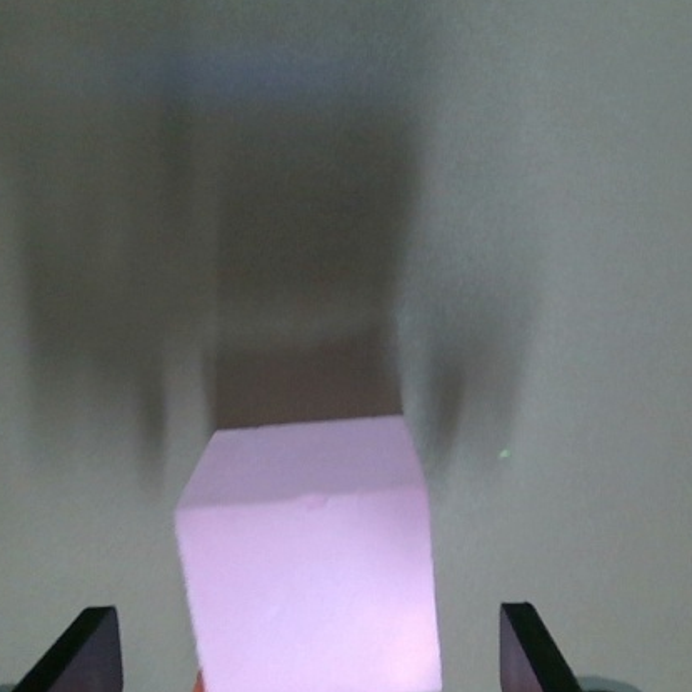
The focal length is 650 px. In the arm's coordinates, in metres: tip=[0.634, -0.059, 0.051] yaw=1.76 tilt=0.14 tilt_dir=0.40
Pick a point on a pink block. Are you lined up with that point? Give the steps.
Pink block: pixel (309, 586)
Going straight down, the gripper lands at: (311, 614)
Error right in the image ≈ 0.000 m
Error up in the image ≈ 0.011 m
Image right, in the arm's axes = (cos(yaw), sin(yaw)) = (cos(1.76), sin(1.76)) = (-0.188, 0.982)
Image up, in the arm's axes = (-sin(yaw), cos(yaw)) = (-0.982, -0.188)
Move = error right × image right + error up × image up = 0.000 × (-0.188, 0.982) + 0.011 × (-0.982, -0.188) = (-0.011, -0.002) m
Goal = tip + move = (0.634, -0.059) + (-0.011, -0.002) = (0.623, -0.061) m
Length of the move = √((-0.011)² + (-0.002)²) = 0.011 m
Lined up (within 0.02 m)? 0.011 < 0.02, so yes
